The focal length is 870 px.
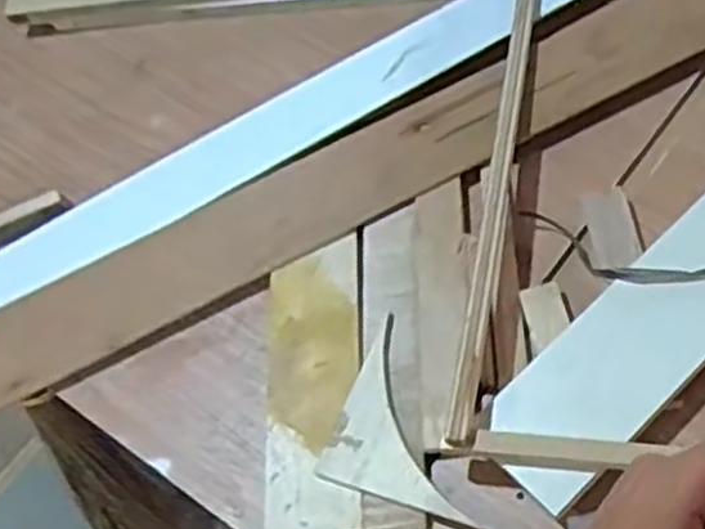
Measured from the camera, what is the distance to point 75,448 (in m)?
1.32

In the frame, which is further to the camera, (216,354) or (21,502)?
(21,502)

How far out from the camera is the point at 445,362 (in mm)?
767

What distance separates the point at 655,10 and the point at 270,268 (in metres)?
0.47

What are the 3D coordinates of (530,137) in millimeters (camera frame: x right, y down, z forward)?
(175, -125, 840)

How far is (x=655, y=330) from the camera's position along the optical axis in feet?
2.30

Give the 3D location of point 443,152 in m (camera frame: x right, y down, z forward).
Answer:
(0.095, -0.112, 0.885)

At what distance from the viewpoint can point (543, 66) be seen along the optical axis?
87.1 cm

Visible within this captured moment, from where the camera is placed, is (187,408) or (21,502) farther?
(21,502)

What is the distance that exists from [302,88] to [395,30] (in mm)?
116

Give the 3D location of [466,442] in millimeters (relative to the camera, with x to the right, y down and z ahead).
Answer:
(91, 140, 685)

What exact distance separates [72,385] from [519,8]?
0.55 m

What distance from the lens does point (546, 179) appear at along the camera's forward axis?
842 mm

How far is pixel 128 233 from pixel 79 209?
0.06 m

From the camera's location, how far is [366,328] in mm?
800

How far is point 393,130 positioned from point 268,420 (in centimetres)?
31.1

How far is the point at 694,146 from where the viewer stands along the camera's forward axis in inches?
32.27

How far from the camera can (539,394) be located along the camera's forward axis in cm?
70.7

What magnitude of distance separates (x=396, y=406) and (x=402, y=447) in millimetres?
38

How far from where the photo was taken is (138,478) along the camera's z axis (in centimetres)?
141.8
